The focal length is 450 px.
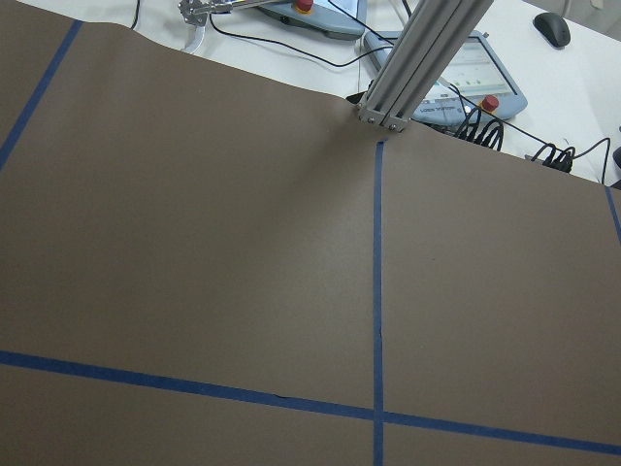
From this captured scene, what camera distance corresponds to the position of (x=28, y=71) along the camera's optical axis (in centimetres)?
48.6

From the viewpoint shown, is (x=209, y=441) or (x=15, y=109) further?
(x=15, y=109)

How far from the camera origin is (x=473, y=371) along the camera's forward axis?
1.586ft

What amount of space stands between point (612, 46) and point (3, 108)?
1415mm

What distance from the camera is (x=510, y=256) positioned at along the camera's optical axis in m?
0.580

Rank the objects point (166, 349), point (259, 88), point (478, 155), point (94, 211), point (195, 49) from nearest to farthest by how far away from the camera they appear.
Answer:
point (166, 349)
point (94, 211)
point (259, 88)
point (478, 155)
point (195, 49)

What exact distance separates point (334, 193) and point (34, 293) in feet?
1.053

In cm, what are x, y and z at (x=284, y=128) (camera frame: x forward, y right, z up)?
(56.2, -3.3, 13.3)

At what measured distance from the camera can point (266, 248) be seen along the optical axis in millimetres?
475

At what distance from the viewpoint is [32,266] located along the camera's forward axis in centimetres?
39.5

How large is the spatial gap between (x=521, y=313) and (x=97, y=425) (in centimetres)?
46.5

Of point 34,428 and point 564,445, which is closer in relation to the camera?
point 34,428

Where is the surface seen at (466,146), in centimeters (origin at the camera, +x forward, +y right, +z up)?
(65.5, 22.5, 13.0)

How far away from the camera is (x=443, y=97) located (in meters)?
0.814

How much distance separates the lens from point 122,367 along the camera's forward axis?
379mm

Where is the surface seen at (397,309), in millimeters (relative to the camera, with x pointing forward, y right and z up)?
(490, 94, -80)

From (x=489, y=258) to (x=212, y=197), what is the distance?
1.143 feet

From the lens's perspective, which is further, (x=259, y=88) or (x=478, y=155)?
(x=478, y=155)

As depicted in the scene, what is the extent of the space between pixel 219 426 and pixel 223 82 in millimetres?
400

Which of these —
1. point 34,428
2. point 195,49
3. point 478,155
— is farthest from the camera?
point 195,49

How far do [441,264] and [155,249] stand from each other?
1.062 feet

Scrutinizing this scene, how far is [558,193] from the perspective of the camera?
0.671m

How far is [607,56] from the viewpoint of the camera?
1.172m
